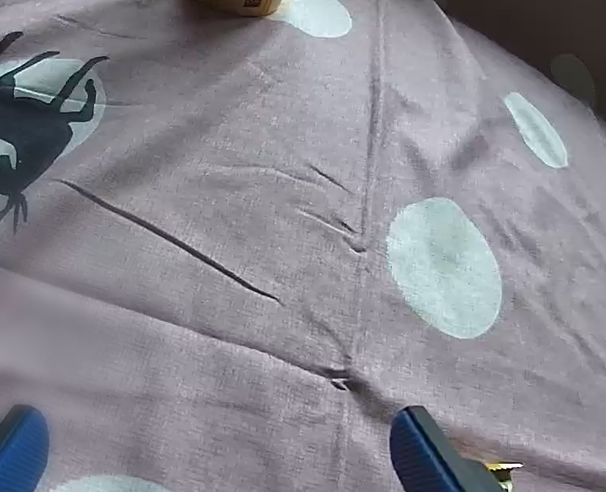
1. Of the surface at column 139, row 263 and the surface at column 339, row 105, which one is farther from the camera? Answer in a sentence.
Of the surface at column 339, row 105 and the surface at column 139, row 263, the one farther from the camera is the surface at column 339, row 105.
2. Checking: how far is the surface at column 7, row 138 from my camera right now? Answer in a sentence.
The surface at column 7, row 138 appears at a camera distance of 15.3 cm.
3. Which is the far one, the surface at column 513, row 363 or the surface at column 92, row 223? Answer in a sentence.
Out of the surface at column 513, row 363 and the surface at column 92, row 223, the one further from the camera is the surface at column 513, row 363.
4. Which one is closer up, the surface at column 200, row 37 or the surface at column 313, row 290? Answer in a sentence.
Of the surface at column 200, row 37 and the surface at column 313, row 290, nearest the camera position is the surface at column 313, row 290.
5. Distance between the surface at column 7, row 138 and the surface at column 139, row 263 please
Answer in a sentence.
Measured in 3D, the distance from the surface at column 7, row 138 to the surface at column 139, row 263 is 7.3 cm.
